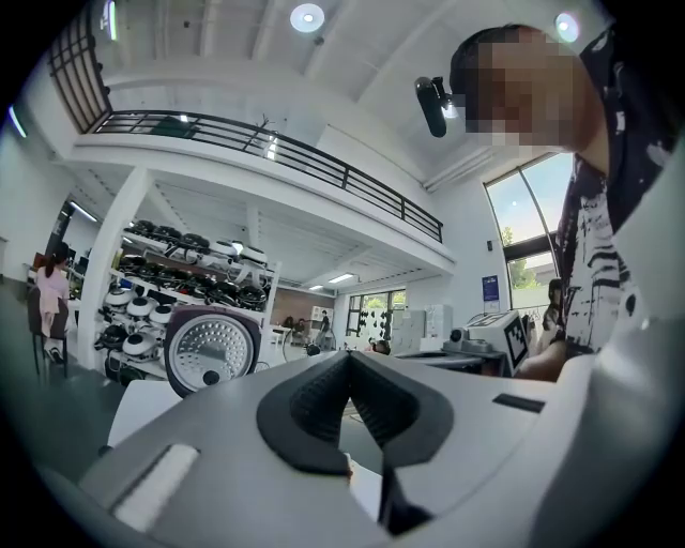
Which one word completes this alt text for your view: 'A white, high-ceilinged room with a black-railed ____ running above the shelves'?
Balcony
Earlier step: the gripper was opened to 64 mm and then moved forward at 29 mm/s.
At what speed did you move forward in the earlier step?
I moved forward at 29 mm/s.
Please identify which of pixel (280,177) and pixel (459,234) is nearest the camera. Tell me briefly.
That would be pixel (280,177).
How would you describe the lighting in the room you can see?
Bright, with daylight and ceiling lights
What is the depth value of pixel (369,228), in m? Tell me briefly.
2.23 m or so.
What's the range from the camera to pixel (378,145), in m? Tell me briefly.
Somewhere near 3.09 m.
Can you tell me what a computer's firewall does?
A firewall monitors network traffic and blocks connections that its rules don't allow.
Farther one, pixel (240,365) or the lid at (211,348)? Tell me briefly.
Pixel (240,365) sits farther back.
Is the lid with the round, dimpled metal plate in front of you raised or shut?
The lid is raised.
